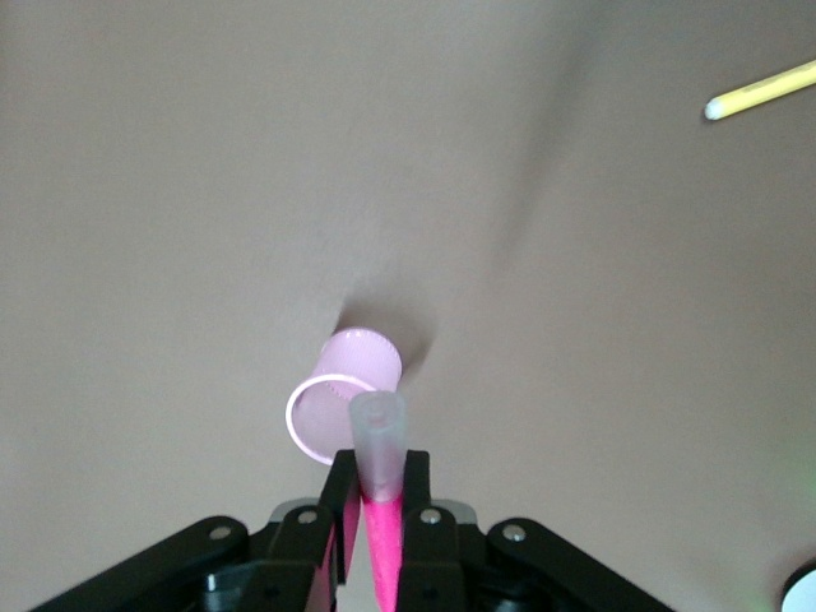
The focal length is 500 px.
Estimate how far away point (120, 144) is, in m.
0.434
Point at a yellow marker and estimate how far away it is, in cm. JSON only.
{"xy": [783, 83], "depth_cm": 36.2}
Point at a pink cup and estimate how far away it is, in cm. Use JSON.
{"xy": [358, 360], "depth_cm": 42.3}
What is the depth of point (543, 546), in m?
0.105
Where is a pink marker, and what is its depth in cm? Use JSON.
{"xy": [378, 411], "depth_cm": 14.4}
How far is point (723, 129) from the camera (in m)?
0.388
